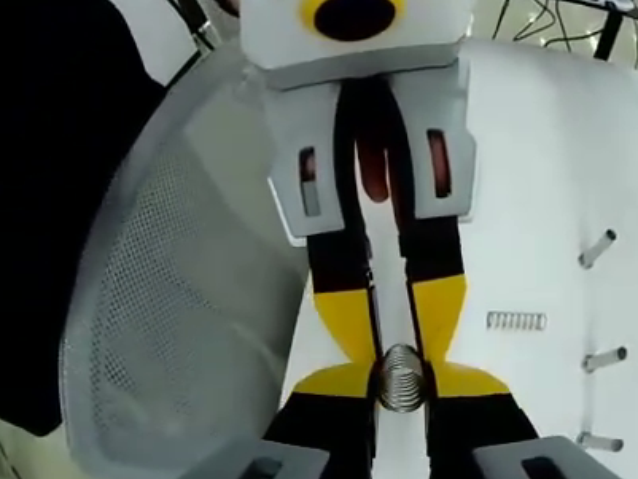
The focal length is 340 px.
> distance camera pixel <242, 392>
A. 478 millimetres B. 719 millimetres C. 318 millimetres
C. 318 millimetres
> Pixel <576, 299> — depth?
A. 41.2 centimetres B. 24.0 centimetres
B. 24.0 centimetres
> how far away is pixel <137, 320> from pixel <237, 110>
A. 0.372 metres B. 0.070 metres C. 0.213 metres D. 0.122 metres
C. 0.213 metres
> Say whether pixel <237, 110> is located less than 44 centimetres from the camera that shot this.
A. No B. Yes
B. Yes
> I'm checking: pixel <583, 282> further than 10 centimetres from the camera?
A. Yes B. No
A. Yes
